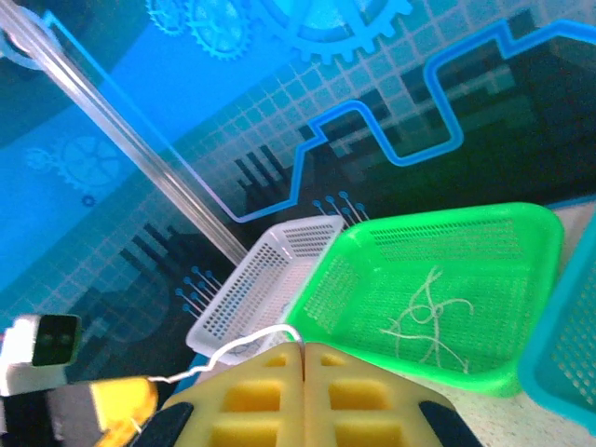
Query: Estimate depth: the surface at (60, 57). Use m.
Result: 0.78 metres
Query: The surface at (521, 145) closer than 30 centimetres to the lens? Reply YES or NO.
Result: NO
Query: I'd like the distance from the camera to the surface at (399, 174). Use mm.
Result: 673 millimetres
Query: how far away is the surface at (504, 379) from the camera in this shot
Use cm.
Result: 34 centimetres
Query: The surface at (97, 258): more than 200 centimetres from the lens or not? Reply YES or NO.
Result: NO
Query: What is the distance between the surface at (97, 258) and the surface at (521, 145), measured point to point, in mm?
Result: 833 millimetres
